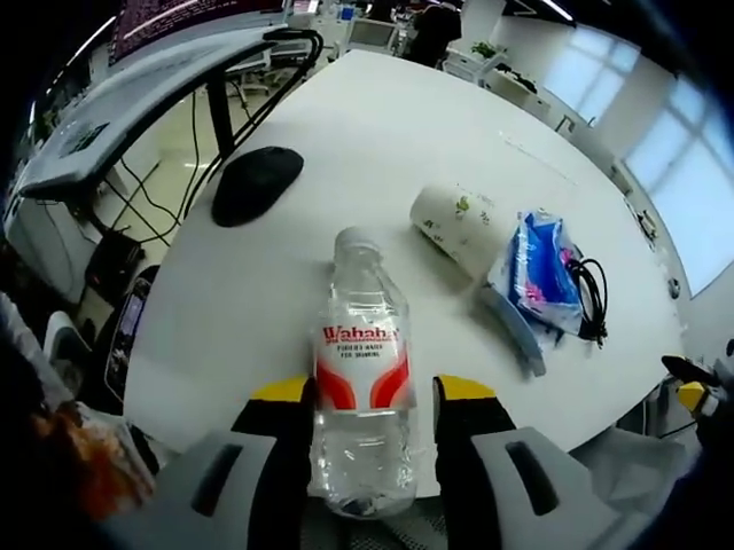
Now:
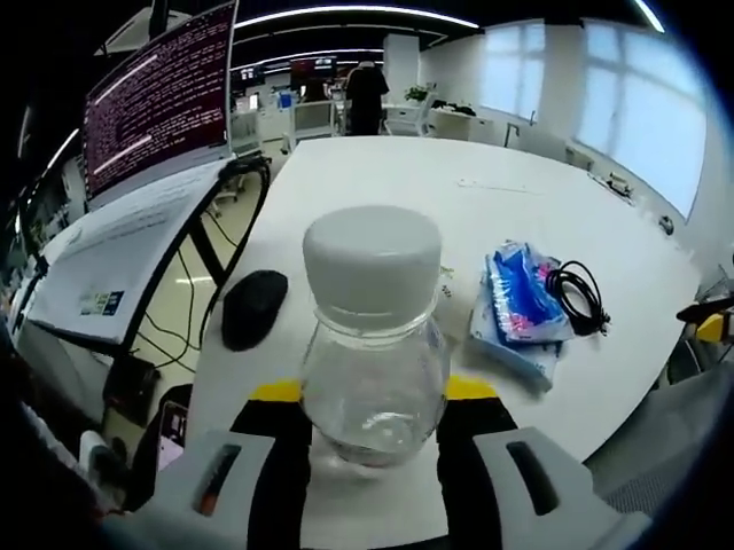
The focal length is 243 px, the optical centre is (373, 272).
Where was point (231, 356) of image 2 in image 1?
[215, 232]
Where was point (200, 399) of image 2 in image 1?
[166, 273]
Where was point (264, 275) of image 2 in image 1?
[277, 151]
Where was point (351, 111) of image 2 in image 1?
[413, 42]
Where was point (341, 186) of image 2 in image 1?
[385, 96]
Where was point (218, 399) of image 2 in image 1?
[186, 278]
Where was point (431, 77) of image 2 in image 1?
[505, 41]
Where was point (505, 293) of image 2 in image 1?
[527, 258]
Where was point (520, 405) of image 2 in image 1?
[511, 381]
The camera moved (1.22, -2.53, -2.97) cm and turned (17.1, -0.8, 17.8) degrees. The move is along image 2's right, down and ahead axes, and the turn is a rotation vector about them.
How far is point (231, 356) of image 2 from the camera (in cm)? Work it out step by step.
Match in image 1: (215, 232)
Lens distortion: too large to triangulate
Depth by eye ≈ 20.5 cm
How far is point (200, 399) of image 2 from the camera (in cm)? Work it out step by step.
Match in image 1: (166, 273)
Lens distortion: too large to triangulate
Depth by eye ≈ 16.5 cm
